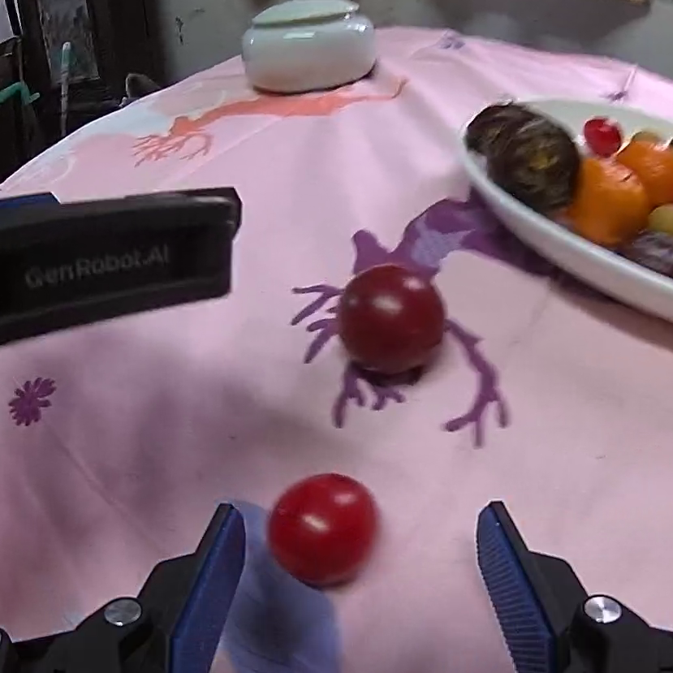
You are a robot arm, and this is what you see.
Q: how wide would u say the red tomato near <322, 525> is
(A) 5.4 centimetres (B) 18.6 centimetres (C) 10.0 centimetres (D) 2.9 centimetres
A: (D)
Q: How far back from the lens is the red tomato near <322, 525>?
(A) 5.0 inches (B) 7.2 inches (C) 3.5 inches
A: (A)
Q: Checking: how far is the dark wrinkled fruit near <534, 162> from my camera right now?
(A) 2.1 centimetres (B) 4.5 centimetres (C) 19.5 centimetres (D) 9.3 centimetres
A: (C)
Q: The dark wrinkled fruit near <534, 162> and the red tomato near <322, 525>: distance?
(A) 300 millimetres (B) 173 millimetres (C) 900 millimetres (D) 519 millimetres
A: (B)
